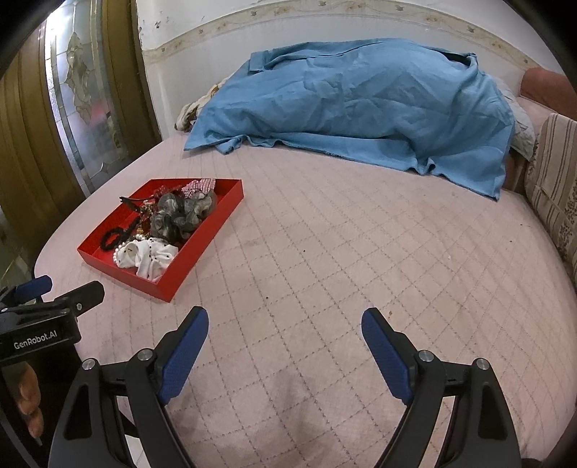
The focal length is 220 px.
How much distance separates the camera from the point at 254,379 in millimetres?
169

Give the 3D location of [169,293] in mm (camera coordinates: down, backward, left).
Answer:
(53, -228, 134)

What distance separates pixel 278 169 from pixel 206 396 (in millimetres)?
436

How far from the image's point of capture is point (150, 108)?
915 mm

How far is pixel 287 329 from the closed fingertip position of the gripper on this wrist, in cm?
8.8

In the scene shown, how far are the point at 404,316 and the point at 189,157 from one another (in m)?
0.655

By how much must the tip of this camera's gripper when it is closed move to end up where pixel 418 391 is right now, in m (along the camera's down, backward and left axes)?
(0.010, 0.079, -0.042)

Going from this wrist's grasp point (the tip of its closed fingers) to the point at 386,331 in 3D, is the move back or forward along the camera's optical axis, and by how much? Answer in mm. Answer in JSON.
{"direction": "back", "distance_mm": 45}

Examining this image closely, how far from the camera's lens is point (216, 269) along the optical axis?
268 millimetres

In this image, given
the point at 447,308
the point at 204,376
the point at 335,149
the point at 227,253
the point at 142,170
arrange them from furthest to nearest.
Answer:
1. the point at 142,170
2. the point at 335,149
3. the point at 227,253
4. the point at 447,308
5. the point at 204,376

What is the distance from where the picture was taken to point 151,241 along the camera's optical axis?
10.58 inches

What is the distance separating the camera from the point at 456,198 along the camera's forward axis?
0.352m

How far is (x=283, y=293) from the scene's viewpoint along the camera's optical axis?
238mm

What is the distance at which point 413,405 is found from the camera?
4.5 cm

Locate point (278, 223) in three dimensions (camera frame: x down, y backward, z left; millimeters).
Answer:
(-37, -328, 9)

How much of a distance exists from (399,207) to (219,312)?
0.321m

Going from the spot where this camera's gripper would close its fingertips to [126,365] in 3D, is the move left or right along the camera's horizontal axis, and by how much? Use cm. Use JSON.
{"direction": "left", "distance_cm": 6.0}

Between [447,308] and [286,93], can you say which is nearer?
[447,308]

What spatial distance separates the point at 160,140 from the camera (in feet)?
3.509

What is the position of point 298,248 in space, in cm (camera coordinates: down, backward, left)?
(0.2, -28.7, -1.7)

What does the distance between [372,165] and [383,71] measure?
0.866ft

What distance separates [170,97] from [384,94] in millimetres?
1196

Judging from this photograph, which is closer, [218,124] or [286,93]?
[286,93]

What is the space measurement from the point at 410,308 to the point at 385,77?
52.5cm

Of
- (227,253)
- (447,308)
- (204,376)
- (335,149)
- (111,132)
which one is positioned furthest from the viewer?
(111,132)

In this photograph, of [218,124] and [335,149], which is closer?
[335,149]

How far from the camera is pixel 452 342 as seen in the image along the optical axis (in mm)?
168
